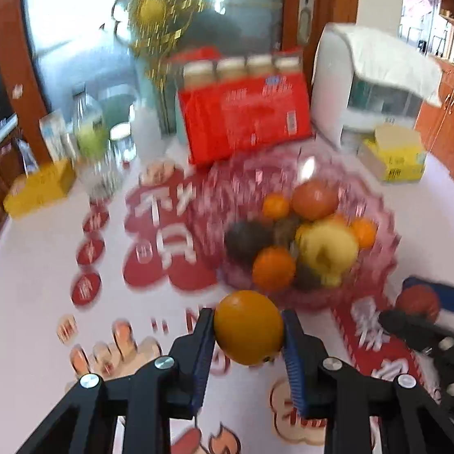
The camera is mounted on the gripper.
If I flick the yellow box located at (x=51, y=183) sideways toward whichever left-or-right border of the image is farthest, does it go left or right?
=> right
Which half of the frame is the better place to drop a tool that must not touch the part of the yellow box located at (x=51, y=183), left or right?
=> right
